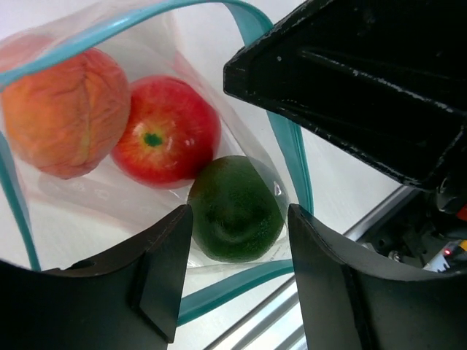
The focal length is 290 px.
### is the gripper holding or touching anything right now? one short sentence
It doesn't clearly have hold of anything, though its fingertips are right by the green round item.

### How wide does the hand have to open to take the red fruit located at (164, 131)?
0.057 m

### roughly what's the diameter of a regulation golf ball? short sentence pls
A regulation golf ball is at least 42.67 mm across, so about 4.3 cm.

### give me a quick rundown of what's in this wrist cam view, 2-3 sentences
Looking down into a whitish bag or container with a blue-teal rim, holding three round fruit-like items: an orange-red one, a red one and a dark green one. Two black gripper fingers come in from the bottom, and a large black part covers the upper right. There's a silvery metal edge at the lower right with some blurry colourful clutter beyond it.

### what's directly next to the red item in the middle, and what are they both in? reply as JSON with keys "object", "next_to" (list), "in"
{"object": "red round item", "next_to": ["orange-red round item", "green round item"], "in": "whitish bag or container with blue-teal rim"}

